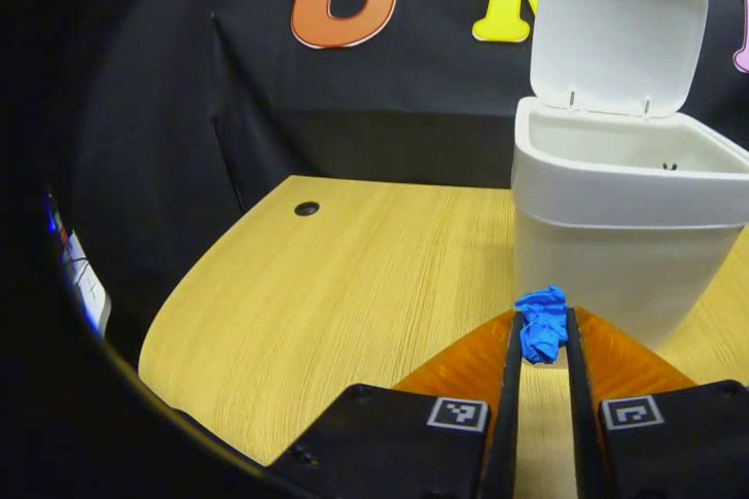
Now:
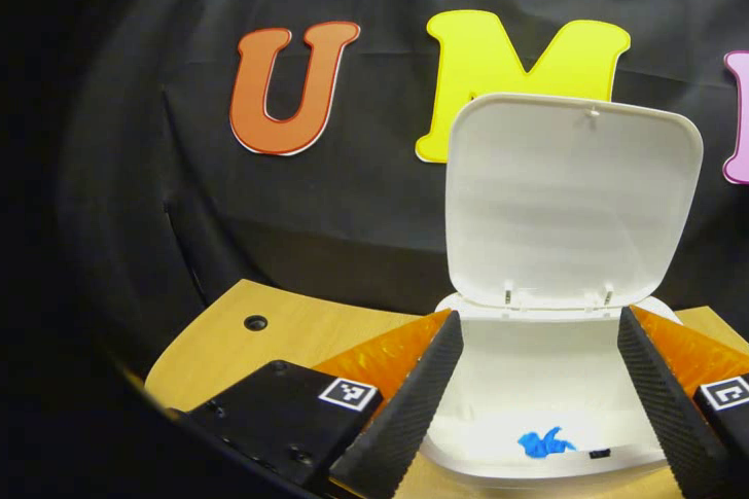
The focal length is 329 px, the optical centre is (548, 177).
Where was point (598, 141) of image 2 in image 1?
out of view
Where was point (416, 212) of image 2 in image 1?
[477, 82]
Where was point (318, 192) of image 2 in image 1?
[381, 77]
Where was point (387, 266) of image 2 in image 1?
[442, 139]
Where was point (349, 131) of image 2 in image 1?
[411, 21]
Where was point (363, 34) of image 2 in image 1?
out of view
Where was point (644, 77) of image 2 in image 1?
out of view
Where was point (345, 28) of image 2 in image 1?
out of view
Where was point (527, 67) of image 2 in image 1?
out of view
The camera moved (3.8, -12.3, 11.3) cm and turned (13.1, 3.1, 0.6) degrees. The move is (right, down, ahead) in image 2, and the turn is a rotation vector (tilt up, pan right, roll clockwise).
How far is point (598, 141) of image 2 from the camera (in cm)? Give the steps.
Match in image 1: out of view, so can't triangulate
Depth ≈ 21.2 cm
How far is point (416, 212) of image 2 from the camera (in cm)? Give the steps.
Match in image 1: (477, 82)
Lens distortion: too large to triangulate
Depth ≈ 52.6 cm
